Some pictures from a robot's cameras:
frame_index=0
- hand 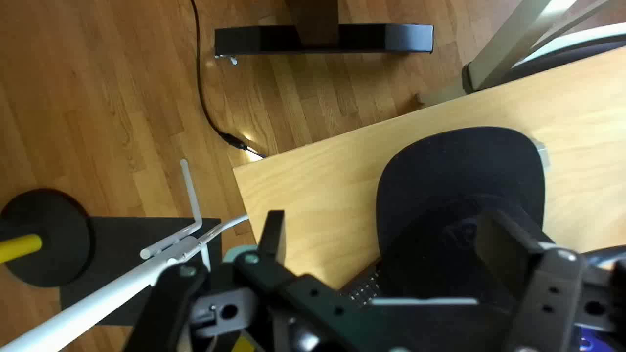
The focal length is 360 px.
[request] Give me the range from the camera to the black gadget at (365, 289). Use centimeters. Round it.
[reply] 42
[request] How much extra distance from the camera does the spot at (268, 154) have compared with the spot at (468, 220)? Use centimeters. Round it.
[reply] 87
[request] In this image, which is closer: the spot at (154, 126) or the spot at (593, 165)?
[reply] spot at (593, 165)
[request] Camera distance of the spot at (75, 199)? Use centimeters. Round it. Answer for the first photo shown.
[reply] 128
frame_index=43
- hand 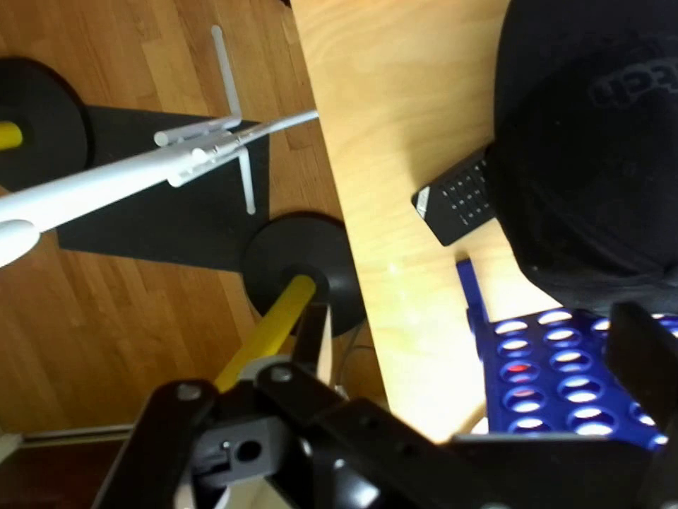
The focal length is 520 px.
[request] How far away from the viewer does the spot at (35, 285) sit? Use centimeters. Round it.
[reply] 163
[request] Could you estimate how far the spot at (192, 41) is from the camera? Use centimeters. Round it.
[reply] 123
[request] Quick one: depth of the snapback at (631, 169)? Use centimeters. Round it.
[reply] 29
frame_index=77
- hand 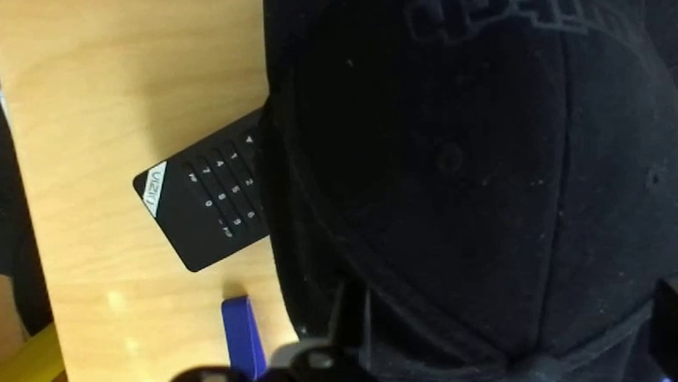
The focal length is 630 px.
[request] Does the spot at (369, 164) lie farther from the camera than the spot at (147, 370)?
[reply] No.
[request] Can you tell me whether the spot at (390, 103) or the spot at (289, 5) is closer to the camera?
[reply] spot at (390, 103)
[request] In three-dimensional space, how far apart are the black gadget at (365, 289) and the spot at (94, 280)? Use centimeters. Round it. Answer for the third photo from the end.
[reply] 126
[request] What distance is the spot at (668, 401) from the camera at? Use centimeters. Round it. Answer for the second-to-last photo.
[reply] 12
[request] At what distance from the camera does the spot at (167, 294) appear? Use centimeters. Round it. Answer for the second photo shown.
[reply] 154
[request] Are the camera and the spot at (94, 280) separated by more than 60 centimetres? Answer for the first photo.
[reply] Yes.
